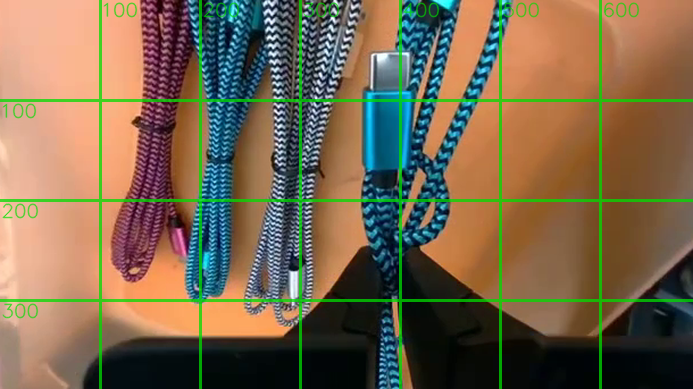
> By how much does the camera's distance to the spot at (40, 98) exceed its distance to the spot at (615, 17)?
Around 4.5 cm deeper.
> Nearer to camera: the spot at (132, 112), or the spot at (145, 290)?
The spot at (132, 112).
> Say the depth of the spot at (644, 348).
Approximately 3.4 cm.
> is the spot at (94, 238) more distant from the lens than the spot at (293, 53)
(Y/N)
Y
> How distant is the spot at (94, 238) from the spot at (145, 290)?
approx 3.9 cm
